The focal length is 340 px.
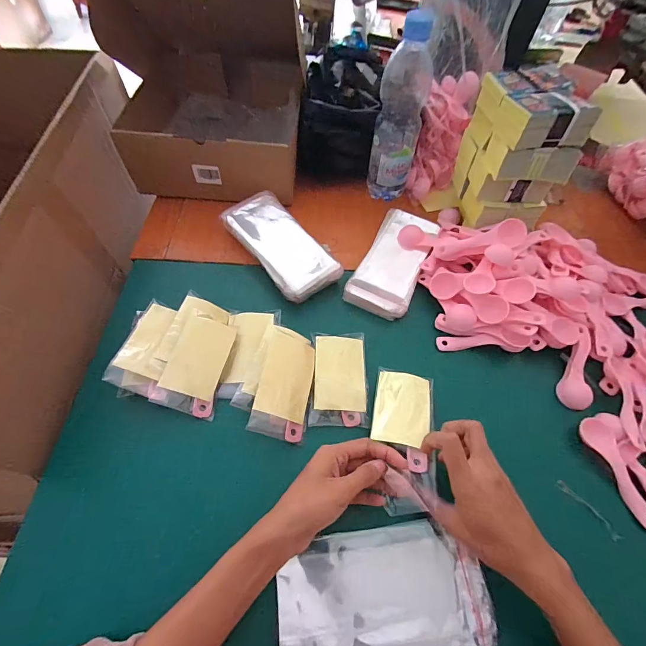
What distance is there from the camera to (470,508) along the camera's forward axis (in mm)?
279

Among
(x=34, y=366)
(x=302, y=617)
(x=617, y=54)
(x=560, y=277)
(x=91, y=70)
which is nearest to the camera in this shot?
(x=302, y=617)

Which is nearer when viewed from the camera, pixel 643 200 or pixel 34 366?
pixel 34 366

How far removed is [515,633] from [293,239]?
1.754 ft

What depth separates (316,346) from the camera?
42.1 centimetres

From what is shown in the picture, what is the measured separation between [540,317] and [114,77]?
0.72 m

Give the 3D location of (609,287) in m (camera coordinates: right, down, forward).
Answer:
(0.428, -0.053, 0.517)

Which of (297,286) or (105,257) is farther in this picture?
(105,257)

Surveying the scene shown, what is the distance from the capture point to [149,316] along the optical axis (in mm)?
414

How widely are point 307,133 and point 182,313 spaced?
348mm

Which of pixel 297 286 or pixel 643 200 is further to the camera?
pixel 643 200

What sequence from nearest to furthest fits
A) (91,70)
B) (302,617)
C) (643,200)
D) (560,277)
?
(302,617)
(560,277)
(91,70)
(643,200)

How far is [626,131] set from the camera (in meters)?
0.99

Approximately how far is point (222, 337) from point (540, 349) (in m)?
0.40

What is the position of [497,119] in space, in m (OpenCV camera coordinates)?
(0.225, -0.262, 0.451)

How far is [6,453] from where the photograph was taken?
34.9cm

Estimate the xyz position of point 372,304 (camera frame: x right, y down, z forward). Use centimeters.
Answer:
(6.6, -2.5, 46.3)

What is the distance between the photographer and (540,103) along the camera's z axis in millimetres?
404

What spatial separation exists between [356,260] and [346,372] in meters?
0.20

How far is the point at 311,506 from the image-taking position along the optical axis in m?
0.28

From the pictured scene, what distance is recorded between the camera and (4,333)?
0.34 m

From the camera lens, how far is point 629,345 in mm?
439

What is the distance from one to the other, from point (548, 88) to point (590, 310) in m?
0.28
